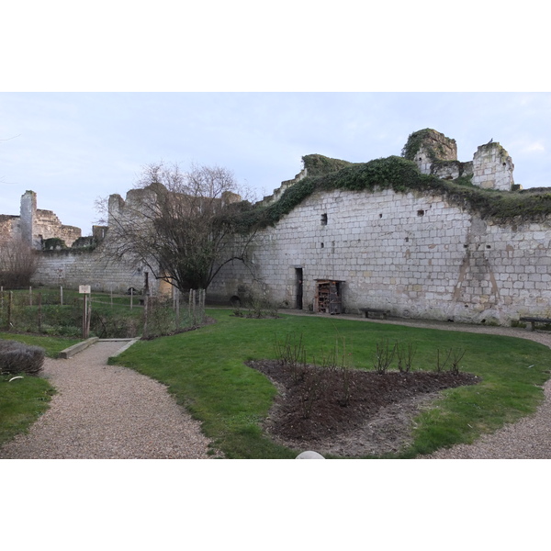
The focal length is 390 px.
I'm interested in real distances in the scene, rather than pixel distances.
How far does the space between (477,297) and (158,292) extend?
1822 cm

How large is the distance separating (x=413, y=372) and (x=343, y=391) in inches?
79.5

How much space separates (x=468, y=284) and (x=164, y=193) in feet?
43.7

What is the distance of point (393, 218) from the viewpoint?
51.0 feet

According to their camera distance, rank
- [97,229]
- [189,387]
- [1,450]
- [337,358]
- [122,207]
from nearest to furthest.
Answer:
[1,450] < [189,387] < [337,358] < [122,207] < [97,229]

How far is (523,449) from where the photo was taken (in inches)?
169

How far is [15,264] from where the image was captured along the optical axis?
88.6 ft

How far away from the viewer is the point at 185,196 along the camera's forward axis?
18328 mm

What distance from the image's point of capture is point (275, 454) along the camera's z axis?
402 cm

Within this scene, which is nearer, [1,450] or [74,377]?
[1,450]

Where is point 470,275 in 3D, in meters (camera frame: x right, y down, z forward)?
(6.74, -0.02, 13.45)

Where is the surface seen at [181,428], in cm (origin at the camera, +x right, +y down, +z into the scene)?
(-115, 187, 476)

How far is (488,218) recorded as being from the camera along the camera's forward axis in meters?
13.1

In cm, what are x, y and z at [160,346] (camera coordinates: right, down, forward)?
(-291, 180, 982)

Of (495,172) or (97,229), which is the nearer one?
(495,172)

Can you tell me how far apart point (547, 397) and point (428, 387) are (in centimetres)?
175

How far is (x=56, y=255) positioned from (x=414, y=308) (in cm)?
2763

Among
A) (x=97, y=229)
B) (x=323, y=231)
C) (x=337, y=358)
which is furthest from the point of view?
(x=97, y=229)

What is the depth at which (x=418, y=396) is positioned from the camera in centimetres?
588

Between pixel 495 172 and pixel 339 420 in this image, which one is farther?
pixel 495 172

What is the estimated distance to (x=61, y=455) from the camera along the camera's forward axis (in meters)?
4.15

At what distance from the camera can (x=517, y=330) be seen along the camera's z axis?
11.9m

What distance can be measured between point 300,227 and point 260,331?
28.3 ft
